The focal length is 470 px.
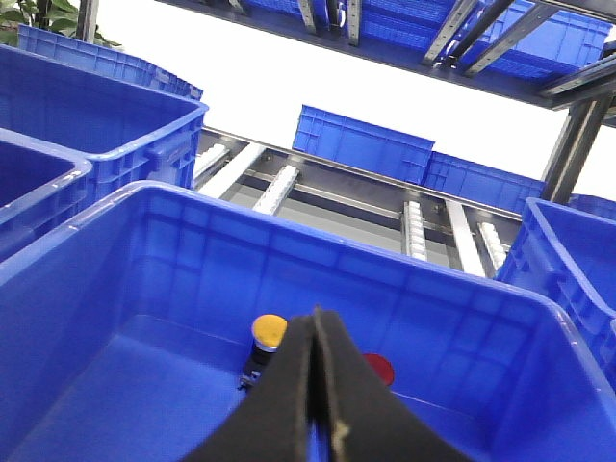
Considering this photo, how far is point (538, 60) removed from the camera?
125.5 centimetres

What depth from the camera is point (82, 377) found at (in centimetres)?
42.8

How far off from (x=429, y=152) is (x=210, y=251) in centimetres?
86.5

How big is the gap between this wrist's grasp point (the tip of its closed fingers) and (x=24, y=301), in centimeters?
28.0

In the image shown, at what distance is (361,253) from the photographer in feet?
1.45

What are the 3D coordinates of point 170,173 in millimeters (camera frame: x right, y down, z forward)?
(-199, -67, 666)

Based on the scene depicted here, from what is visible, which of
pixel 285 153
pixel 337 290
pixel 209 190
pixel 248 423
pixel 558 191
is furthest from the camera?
pixel 558 191

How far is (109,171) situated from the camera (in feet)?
1.65

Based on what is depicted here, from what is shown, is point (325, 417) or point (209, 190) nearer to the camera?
point (325, 417)

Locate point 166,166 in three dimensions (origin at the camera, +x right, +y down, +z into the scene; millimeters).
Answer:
(-193, -73, 632)

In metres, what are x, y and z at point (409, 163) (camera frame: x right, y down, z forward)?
(0.253, -0.150, 1.220)

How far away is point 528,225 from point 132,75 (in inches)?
43.42

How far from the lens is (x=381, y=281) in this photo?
45.0 centimetres

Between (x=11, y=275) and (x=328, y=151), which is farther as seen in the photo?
(x=328, y=151)

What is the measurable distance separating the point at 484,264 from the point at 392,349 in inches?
17.62

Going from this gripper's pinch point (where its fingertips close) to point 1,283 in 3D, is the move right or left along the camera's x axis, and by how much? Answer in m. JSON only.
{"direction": "left", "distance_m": 0.192}

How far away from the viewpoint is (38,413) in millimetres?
374

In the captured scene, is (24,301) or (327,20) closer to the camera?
(24,301)

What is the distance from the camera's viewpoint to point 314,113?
1.23m

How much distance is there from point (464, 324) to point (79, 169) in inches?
15.47

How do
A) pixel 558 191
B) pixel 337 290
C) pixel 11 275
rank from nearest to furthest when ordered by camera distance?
pixel 11 275 < pixel 337 290 < pixel 558 191

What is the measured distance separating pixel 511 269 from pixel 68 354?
56.4cm

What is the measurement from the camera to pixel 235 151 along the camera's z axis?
101.2 cm

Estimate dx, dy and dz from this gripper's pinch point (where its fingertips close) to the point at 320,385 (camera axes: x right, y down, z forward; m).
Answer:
(0.001, 0.000, -0.025)

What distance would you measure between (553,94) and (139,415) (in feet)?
4.69

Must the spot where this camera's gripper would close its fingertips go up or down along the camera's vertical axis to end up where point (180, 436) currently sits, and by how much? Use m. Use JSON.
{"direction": "down", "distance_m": 0.150}

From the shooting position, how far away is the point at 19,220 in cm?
37.0
